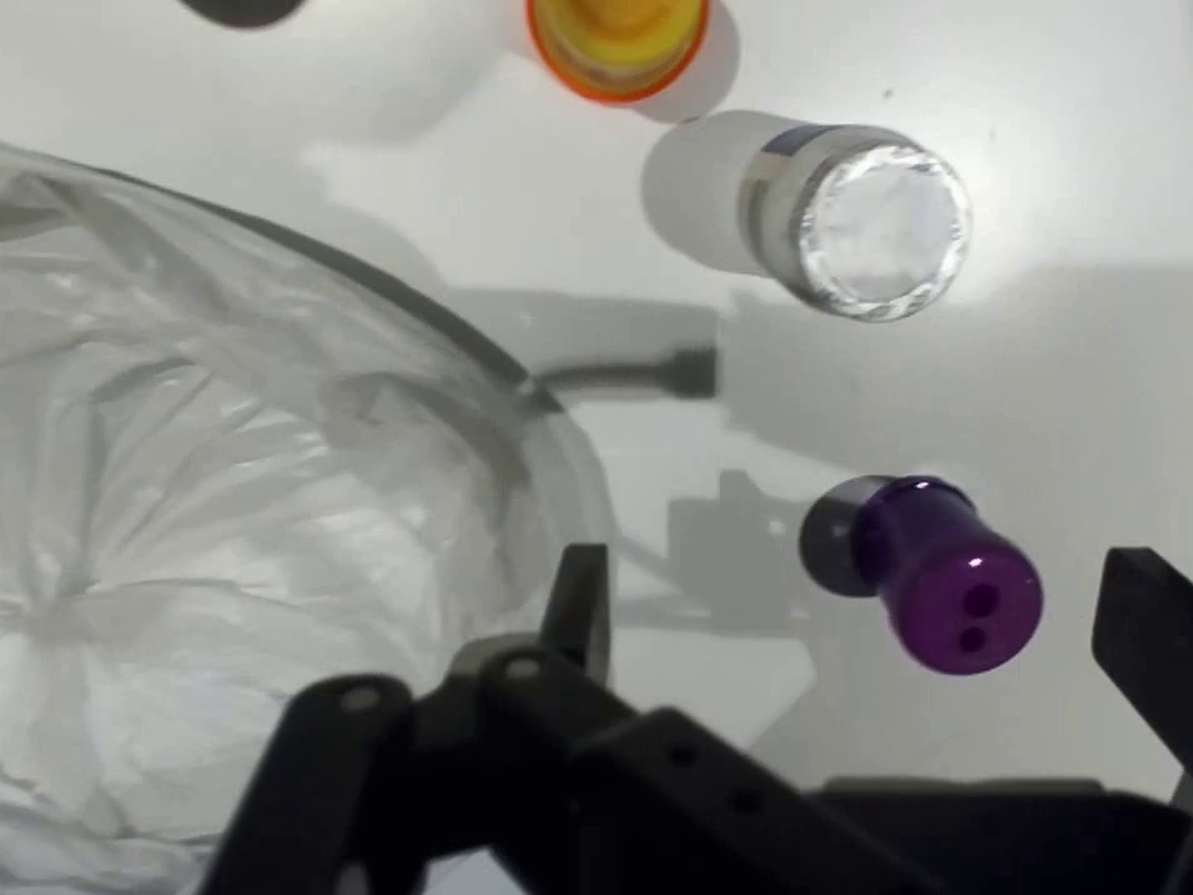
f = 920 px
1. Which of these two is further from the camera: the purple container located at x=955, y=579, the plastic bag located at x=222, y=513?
the plastic bag
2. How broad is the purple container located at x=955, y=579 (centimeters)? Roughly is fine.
about 4 cm
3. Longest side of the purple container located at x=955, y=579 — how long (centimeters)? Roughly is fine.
about 7 cm
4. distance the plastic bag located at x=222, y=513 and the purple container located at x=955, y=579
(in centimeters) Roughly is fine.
about 23 cm
